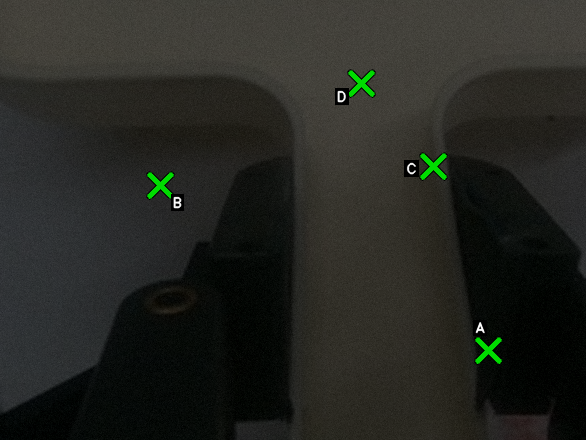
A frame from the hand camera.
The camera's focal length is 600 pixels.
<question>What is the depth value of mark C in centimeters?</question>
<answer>10 cm</answer>
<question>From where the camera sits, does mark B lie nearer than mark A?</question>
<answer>No</answer>
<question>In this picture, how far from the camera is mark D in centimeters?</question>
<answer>12 cm</answer>
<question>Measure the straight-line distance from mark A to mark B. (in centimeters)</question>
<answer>10 cm</answer>
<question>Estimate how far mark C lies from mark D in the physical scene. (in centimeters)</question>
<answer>3 cm</answer>
